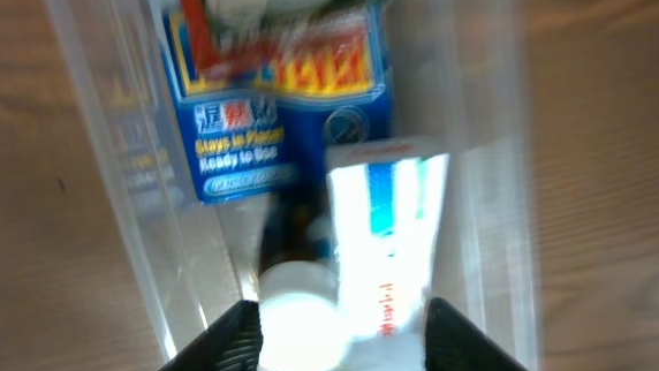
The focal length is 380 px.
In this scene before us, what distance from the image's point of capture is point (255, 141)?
0.583ft

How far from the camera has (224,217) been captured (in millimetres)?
215

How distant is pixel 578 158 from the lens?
0.242 metres

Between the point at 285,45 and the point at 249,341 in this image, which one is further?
the point at 285,45

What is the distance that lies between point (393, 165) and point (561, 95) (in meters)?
0.147

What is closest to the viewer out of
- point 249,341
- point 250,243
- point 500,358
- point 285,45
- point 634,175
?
point 500,358

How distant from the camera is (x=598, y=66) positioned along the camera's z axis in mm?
231

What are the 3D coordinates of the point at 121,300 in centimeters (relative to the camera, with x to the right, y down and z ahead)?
(-12.0, 6.6, 21.6)

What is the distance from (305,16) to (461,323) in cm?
10.7

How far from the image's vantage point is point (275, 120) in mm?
177

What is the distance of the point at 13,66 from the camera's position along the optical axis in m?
0.185

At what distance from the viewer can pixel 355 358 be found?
0.245 m

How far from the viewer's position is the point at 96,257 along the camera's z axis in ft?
0.687

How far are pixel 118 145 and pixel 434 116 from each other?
0.584 feet

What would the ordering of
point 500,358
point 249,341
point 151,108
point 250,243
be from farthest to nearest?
point 250,243, point 151,108, point 249,341, point 500,358

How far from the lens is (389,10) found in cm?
20.7

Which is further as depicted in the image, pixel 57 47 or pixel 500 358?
pixel 57 47

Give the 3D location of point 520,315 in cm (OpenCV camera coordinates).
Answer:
(13.4, 9.1, 26.0)

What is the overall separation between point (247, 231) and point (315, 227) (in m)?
0.054

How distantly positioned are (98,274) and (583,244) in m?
0.310

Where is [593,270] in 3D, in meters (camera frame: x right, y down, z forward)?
(0.188, 0.060, 0.261)

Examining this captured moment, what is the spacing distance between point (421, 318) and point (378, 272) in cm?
4.9
